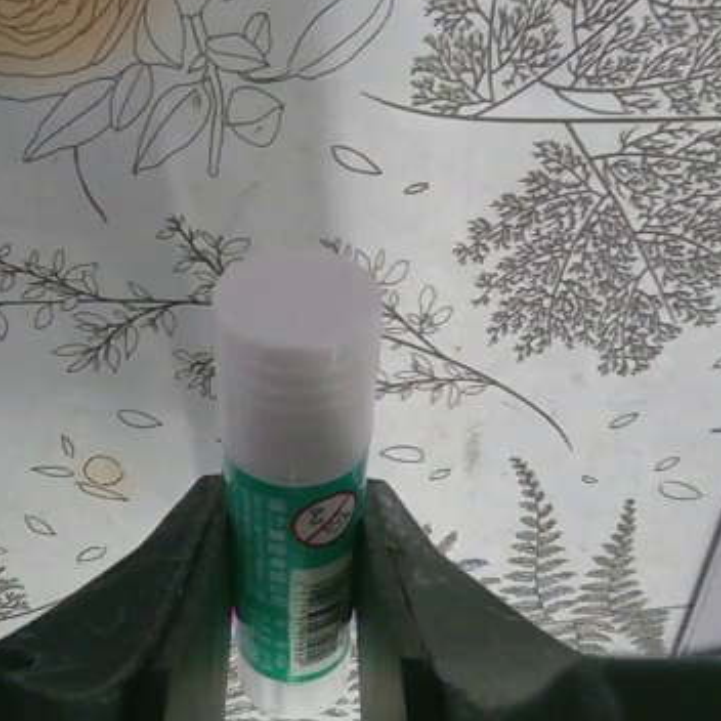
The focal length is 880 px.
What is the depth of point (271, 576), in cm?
12.3
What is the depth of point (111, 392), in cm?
16.3
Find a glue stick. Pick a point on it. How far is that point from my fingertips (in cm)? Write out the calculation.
Where the fingertips would meet: pixel (294, 497), depth ≈ 14.9 cm
Glue stick: pixel (293, 295), depth ≈ 10.0 cm
Ahead = object depth − fingertip depth = 10.0 − 14.9 = -4.9 cm
Right of the fingertips ≈ 0.1 cm
Down from the fingertips ≈ -2.9 cm
Total distance = √(ahead² + right² + down²) = √((-4.9)² + 0.1² + (-2.9)²) = 5.7 cm
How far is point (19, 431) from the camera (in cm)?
16.6
